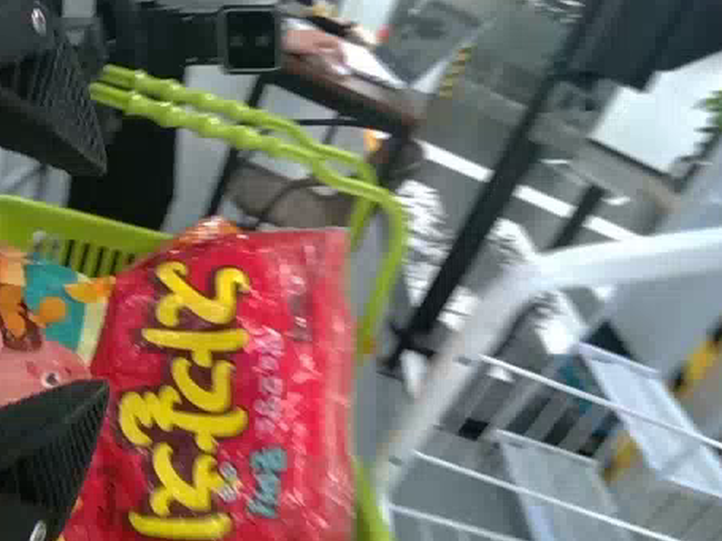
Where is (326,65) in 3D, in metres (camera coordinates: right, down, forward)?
(-0.072, -0.420, 1.278)

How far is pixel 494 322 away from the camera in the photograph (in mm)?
304

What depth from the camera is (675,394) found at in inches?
76.25

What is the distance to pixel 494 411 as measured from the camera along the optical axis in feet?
7.526

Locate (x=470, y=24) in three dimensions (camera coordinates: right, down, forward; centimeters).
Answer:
(25.5, -57.8, 147.7)

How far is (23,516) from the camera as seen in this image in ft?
0.420

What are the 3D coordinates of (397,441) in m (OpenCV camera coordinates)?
(0.019, 0.093, 0.339)

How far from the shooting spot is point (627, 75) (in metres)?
1.657

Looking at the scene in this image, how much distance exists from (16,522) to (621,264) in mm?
258

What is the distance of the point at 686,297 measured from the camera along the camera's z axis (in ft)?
6.615

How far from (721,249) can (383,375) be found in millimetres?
1943

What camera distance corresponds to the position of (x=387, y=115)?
1226 mm

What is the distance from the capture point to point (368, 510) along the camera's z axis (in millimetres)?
335

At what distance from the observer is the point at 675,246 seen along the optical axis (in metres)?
0.290
